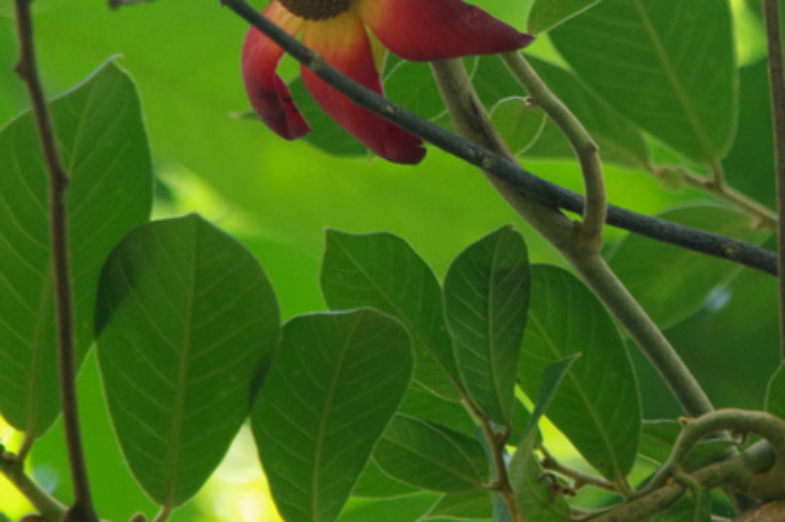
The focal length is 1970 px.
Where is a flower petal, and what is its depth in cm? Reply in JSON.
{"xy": [432, 22], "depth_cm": 27.6}
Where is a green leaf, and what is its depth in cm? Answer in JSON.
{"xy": [26, 236], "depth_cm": 29.2}
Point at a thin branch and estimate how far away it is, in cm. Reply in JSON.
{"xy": [615, 213], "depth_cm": 29.6}
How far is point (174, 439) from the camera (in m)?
0.302
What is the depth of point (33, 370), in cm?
29.8
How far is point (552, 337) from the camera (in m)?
0.328
